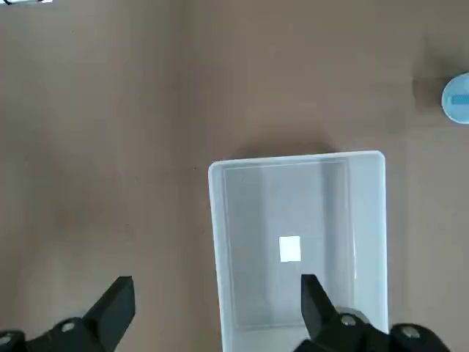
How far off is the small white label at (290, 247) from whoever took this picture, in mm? 493 millimeters
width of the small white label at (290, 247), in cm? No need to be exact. 3 centimeters
